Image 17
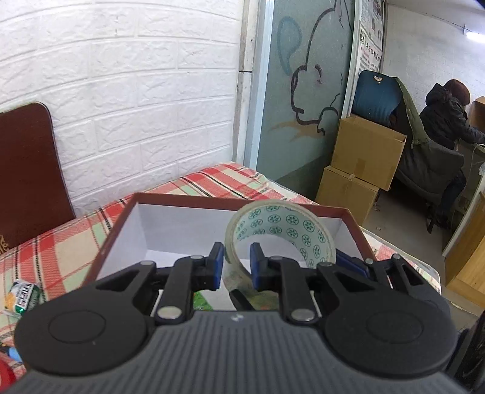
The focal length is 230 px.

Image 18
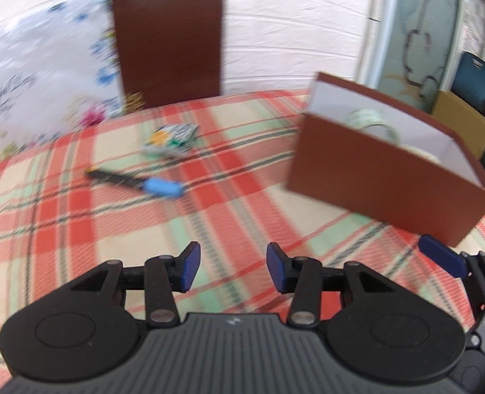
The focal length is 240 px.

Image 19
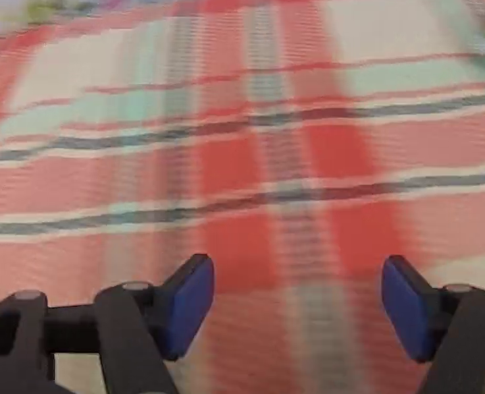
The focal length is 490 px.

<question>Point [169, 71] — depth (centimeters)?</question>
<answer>That's 27cm.</answer>
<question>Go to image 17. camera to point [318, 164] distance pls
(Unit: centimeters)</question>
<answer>About 122cm.</answer>
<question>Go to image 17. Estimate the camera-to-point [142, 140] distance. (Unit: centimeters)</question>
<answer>It's 45cm away.</answer>
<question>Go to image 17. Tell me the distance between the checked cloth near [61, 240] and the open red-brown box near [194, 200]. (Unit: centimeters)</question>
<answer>Approximately 26cm.</answer>
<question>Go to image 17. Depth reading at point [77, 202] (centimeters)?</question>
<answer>Roughly 38cm from the viewpoint.</answer>
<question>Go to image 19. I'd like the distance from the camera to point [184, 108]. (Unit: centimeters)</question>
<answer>The depth is 24cm.</answer>
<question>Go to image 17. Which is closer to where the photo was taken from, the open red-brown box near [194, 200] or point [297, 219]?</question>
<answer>That would be point [297, 219].</answer>
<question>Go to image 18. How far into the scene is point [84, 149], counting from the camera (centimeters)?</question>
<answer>30cm, roughly.</answer>
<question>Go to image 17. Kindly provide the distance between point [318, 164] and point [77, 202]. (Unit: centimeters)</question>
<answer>~117cm</answer>
